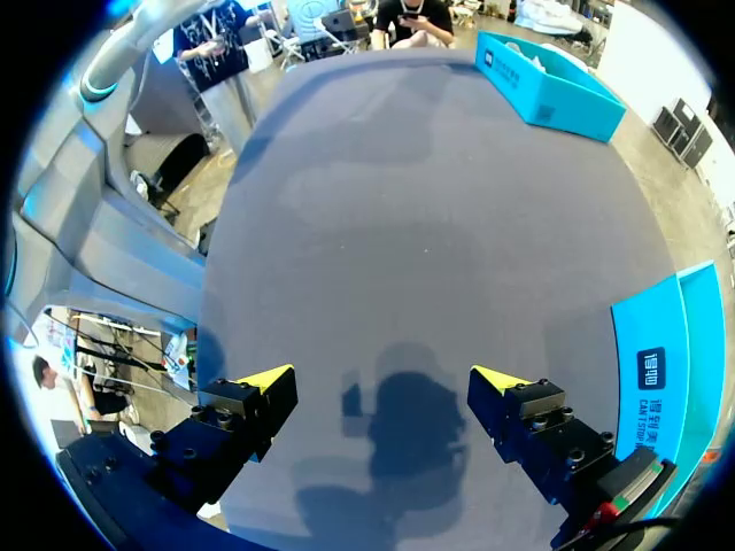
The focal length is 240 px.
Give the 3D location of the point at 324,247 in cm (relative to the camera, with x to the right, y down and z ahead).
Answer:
(-8.0, -4.7, 31.9)

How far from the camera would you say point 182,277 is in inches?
20.40

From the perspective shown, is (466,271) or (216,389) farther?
(466,271)

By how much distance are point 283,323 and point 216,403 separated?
239mm

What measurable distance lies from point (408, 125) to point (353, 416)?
48.2 centimetres

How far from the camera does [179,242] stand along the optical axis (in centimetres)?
54.4

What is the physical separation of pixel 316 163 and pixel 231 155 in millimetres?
1992

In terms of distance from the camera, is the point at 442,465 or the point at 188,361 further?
the point at 188,361

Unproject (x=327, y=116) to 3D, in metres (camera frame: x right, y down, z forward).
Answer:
(-0.122, -0.364, 0.429)

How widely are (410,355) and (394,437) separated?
3.95 inches

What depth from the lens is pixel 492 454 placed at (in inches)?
8.34

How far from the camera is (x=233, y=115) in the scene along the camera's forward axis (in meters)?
1.016

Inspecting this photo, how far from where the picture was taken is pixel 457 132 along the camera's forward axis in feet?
1.224

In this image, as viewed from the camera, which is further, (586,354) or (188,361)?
(188,361)

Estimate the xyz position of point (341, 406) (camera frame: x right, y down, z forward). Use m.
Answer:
(-0.048, 0.144, 0.251)

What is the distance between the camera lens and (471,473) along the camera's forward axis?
206 mm

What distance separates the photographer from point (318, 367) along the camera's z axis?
0.268 metres

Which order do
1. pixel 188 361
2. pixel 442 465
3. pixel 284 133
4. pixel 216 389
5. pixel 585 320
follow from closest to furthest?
pixel 216 389 < pixel 442 465 < pixel 585 320 < pixel 284 133 < pixel 188 361

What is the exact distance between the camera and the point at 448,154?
0.355 metres

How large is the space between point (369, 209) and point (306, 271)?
123mm

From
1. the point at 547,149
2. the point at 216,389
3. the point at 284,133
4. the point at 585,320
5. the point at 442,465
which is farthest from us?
the point at 284,133

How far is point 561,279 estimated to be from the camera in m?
0.269

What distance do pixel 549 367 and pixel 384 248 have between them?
265 millimetres
